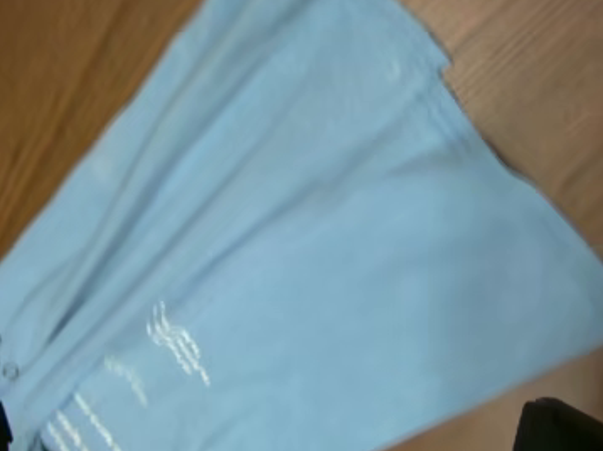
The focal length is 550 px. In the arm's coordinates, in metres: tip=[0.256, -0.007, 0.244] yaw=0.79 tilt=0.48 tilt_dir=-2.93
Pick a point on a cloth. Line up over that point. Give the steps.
Cloth: at (290, 276)
Going straight down, the gripper lands at: (432, 217)
Gap right in the image ≈ -0.090 m
Gap up in the image ≈ -0.047 m
Image right, in the arm's axes = (cos(yaw), sin(yaw)) = (cos(0.79), sin(0.79)) = (0.704, 0.710)
Image up, in the arm's axes = (-sin(yaw), cos(yaw)) = (-0.710, 0.704)
Move = gap right · image right + gap up · image up = -0.090 · (0.704, 0.710) + (-0.047) · (-0.710, 0.704) = (-0.030, -0.097) m
Target = tip + move = (0.256, -0.007) + (-0.030, -0.097) = (0.226, -0.104) m
Length of the move = √((-0.030)² + (-0.097)²) = 0.102 m
Lined up before moving (within 0.02 m)? 0.102 ≥ 0.02, so no
